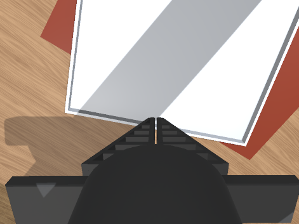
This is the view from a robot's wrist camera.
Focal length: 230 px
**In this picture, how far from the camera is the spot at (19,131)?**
38.0 cm

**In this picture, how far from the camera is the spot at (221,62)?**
33.5 cm

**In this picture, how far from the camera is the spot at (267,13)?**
30.7 cm

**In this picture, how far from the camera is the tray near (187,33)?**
31.6 cm

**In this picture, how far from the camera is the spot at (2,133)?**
38.1 cm

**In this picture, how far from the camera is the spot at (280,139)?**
39.9 cm

